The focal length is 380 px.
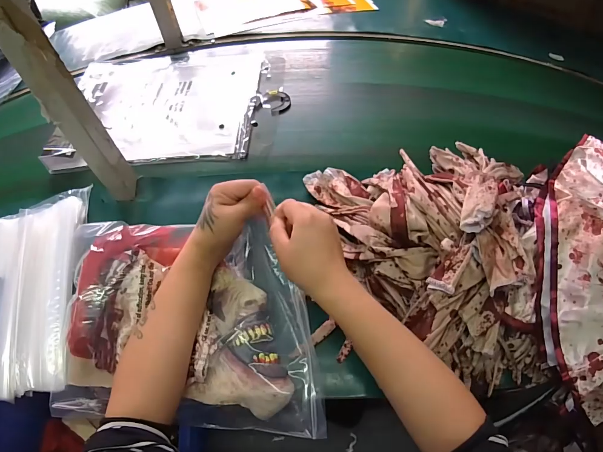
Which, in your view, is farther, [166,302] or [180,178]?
[180,178]

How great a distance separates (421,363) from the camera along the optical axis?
0.347 meters

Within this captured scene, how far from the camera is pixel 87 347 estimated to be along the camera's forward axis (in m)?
0.400

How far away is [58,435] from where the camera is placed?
604 millimetres

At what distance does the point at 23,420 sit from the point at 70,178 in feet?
1.740

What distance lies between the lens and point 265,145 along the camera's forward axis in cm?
63.4

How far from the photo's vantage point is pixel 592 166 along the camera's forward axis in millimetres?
454

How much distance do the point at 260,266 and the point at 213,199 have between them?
3.99 inches

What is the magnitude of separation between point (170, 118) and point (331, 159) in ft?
1.048

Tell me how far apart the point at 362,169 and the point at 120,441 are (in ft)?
1.706

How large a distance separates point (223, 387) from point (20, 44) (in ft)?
1.530

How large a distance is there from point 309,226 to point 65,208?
435 mm

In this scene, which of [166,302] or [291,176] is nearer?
[166,302]

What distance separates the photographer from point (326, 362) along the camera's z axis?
1.500 feet

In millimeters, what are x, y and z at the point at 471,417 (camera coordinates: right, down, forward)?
(176, 182, 310)

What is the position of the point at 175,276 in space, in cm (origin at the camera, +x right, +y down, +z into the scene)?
(-15.2, 5.8, 43.0)

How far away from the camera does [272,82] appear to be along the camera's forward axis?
71.1 cm

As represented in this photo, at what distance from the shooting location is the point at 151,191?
591 millimetres

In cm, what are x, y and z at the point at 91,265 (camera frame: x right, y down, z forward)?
(-27.4, 4.5, 43.3)

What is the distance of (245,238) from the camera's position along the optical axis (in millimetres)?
502
